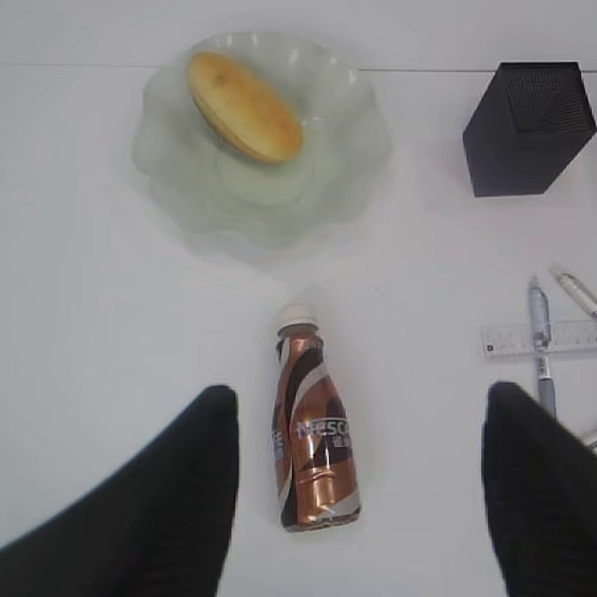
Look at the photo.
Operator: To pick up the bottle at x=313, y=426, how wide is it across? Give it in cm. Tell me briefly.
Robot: The estimated width of the bottle at x=313, y=426 is 5.4 centimetres.
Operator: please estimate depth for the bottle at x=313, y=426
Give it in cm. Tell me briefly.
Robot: From where the picture was taken, the bottle at x=313, y=426 is about 46.3 centimetres away.
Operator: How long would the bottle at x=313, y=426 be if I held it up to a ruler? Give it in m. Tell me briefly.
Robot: A ruler laid along the bottle at x=313, y=426 would read about 0.163 metres.
